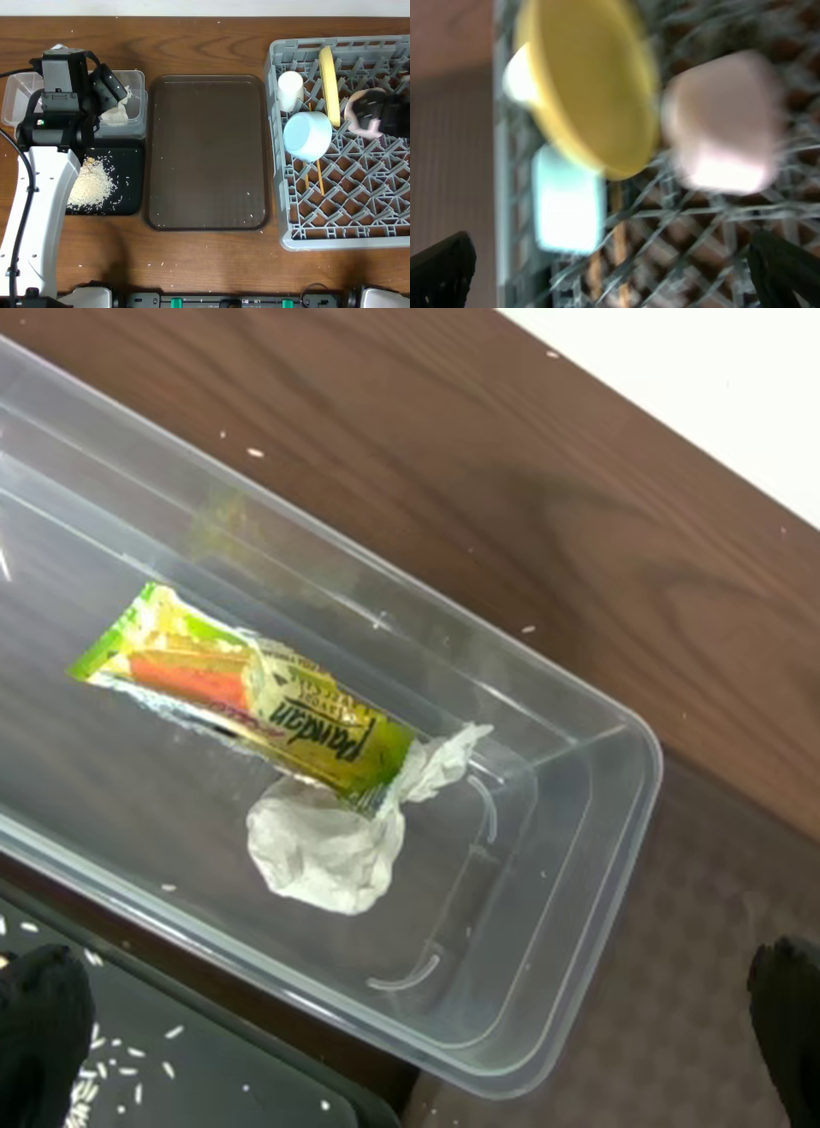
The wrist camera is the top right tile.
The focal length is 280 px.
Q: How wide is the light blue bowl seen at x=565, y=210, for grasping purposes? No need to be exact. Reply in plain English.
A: 62 mm or so.
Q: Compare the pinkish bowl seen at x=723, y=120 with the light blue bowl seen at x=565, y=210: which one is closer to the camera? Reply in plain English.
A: The pinkish bowl is closer.
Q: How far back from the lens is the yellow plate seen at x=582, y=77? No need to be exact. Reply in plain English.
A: Roughly 210 mm from the viewpoint.
